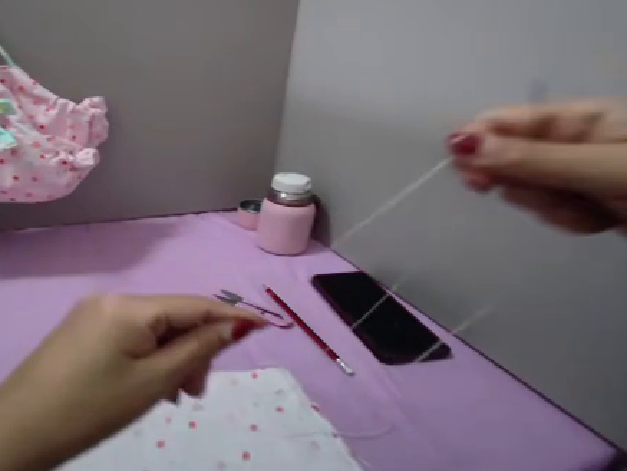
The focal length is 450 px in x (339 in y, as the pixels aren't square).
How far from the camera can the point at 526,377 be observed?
0.618 meters

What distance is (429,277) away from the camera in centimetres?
64.2

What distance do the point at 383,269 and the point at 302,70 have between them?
0.408 meters

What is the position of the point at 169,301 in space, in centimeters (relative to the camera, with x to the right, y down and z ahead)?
(-6.3, 3.8, 19.4)

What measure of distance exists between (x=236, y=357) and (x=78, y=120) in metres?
0.408

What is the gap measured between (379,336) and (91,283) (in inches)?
13.69

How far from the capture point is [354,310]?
58.6 cm

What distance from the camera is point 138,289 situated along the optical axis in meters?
0.551

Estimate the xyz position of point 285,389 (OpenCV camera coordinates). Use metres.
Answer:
(-0.031, 0.181, 0.444)

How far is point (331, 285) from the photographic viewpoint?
627 millimetres

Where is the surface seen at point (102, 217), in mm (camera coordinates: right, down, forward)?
(-355, -36, 705)

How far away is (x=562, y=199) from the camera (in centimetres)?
19.6

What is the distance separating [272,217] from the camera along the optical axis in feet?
2.189

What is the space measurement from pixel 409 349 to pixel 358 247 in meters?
0.212

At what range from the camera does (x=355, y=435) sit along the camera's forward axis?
42.0cm

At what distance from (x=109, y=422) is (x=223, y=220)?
1.954 feet

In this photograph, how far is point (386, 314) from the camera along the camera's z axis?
0.588 m

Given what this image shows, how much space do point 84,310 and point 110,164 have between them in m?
0.577
